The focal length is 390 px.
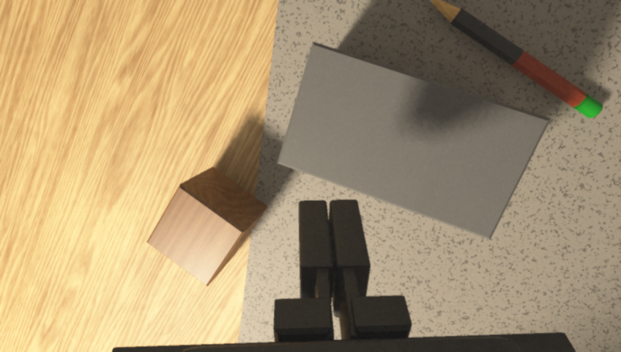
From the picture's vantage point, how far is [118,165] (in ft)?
0.97

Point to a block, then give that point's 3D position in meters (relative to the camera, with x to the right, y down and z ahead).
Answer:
(409, 140), at (0.044, -0.016, 0.174)

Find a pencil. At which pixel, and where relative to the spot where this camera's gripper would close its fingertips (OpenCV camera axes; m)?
[520, 59], offset (0.109, -0.082, 0.076)

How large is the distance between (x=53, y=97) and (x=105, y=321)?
0.624 feet

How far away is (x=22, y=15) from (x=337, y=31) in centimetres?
22.8

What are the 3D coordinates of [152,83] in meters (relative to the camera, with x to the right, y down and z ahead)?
(-0.110, -0.065, 0.275)

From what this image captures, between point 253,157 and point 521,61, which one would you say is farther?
point 253,157

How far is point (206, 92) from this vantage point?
10.58 inches

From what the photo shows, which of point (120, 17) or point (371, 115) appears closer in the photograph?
point (371, 115)

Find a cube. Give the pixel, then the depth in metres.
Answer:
[206, 224], 0.237 metres

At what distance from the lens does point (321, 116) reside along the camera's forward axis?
0.18 meters

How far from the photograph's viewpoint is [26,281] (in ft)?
1.13

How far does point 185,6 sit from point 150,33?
0.104 ft

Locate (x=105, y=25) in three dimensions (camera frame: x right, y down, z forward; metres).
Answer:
(-0.141, -0.104, 0.271)

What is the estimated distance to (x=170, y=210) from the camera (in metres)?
0.24

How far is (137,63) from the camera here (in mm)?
273

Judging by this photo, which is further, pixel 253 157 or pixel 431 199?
pixel 253 157

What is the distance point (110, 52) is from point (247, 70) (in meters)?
0.10

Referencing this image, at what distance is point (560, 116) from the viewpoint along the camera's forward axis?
0.747ft

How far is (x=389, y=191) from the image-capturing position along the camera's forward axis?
0.597 feet
